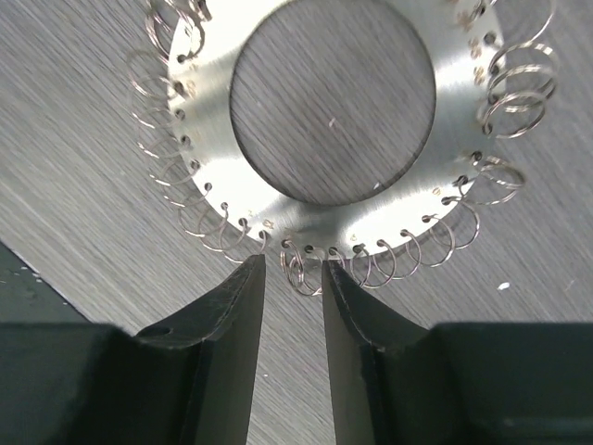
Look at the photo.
Tell me if the surface at x=523, y=16 is beyond 0.08 metres from the camera. Yes or no?

yes

So which is further, the surface at x=107, y=166 or the surface at x=533, y=30?

That's the surface at x=107, y=166.

For the log: distance between the surface at x=559, y=256 and the surface at x=187, y=287?

Best guess: 0.182 metres.

What depth would a depth sensor at the camera report for the surface at x=559, y=256?

It's about 0.166 metres away.

